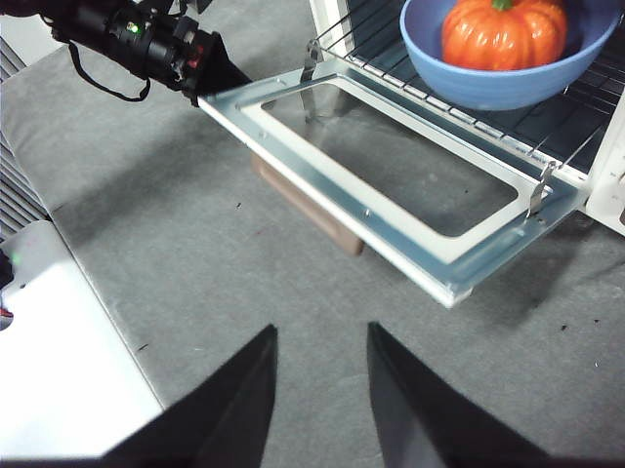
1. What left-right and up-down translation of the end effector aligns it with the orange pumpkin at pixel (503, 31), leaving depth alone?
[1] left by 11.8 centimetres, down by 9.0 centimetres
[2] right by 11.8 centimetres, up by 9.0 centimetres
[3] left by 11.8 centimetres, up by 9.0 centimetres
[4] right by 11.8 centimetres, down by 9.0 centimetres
2
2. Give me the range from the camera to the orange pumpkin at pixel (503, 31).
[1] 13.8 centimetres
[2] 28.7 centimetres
2
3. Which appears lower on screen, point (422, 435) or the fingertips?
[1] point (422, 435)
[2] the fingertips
1
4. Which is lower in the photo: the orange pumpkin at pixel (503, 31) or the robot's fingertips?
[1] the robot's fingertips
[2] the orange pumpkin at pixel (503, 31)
1
